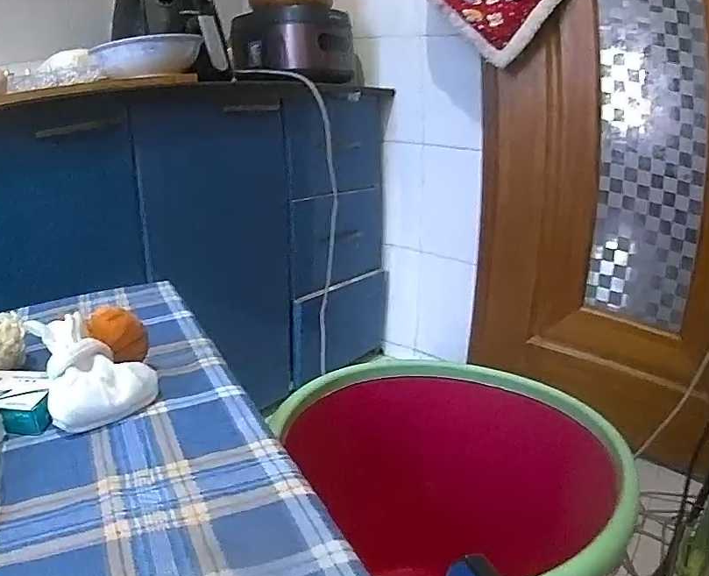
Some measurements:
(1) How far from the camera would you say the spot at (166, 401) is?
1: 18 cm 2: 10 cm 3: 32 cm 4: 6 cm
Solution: 3
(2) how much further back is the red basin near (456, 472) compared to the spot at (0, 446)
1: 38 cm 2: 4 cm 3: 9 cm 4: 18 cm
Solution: 4
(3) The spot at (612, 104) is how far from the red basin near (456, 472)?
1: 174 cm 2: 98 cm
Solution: 2
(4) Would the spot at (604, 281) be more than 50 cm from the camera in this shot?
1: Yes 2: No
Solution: 1
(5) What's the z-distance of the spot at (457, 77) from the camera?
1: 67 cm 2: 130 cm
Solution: 2
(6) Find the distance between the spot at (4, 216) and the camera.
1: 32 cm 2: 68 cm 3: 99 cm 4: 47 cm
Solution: 2
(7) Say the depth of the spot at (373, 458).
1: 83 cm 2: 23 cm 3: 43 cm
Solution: 3
